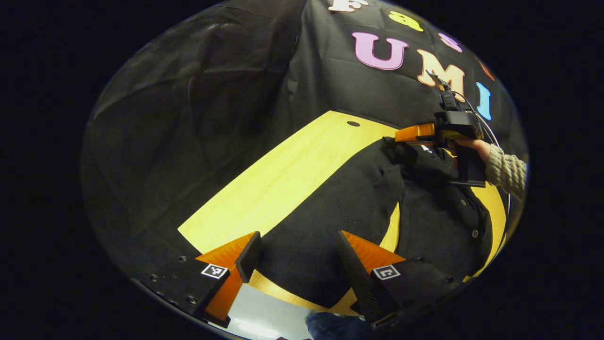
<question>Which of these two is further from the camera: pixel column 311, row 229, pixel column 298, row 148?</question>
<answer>pixel column 298, row 148</answer>
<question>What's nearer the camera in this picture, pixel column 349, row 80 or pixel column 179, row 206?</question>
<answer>pixel column 179, row 206</answer>
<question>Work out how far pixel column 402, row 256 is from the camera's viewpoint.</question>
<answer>120 mm</answer>
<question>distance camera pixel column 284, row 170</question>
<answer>248 mm</answer>
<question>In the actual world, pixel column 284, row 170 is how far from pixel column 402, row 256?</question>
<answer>227 mm</answer>
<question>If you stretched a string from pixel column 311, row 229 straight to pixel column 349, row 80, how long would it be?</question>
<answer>830 mm</answer>
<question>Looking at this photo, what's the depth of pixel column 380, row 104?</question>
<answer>646 mm</answer>
